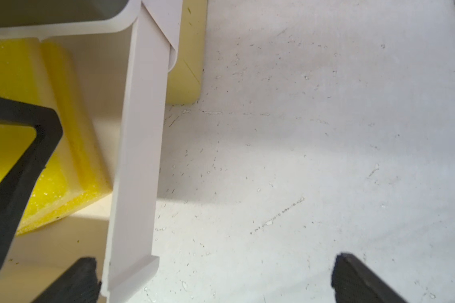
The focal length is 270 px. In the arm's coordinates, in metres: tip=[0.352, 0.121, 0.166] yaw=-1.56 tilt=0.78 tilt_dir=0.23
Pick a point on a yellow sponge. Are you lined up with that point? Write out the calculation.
Yellow sponge: at (23, 70)
Going straight down, the gripper lands at: (250, 231)
Offset right in the image ≈ -0.133 m
Offset up in the image ≈ 0.097 m
Image right, in the arm's axes = (cos(yaw), sin(yaw)) = (cos(-1.56), sin(-1.56)) = (0.011, -1.000)
Image up, in the arm's axes = (-sin(yaw), cos(yaw)) = (1.000, 0.011)
Move = offset right · image right + offset up · image up = -0.133 · (0.011, -1.000) + 0.097 · (1.000, 0.011) = (0.096, 0.134) m
Goal = tip + move = (0.352, 0.121) + (0.096, 0.134) = (0.448, 0.255) m
Distance to move = √(0.096² + 0.134²) = 0.165 m
Lined up (within 0.02 m)? 0.165 ≥ 0.02, so no
